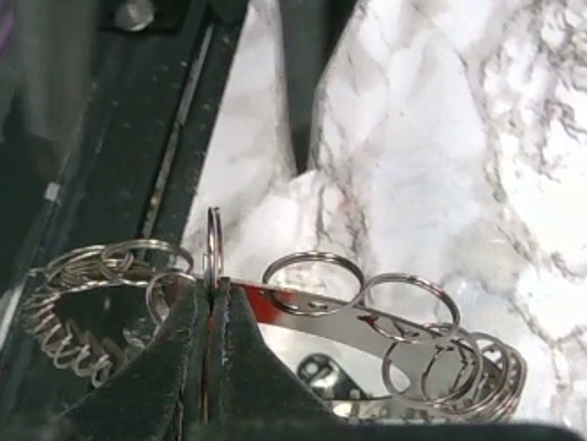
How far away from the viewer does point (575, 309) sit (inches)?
13.4 inches
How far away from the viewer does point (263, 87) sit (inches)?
17.2 inches
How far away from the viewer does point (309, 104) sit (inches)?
5.3 inches
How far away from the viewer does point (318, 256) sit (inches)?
14.8 inches
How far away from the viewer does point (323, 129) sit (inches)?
16.3 inches
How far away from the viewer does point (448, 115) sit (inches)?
15.8 inches
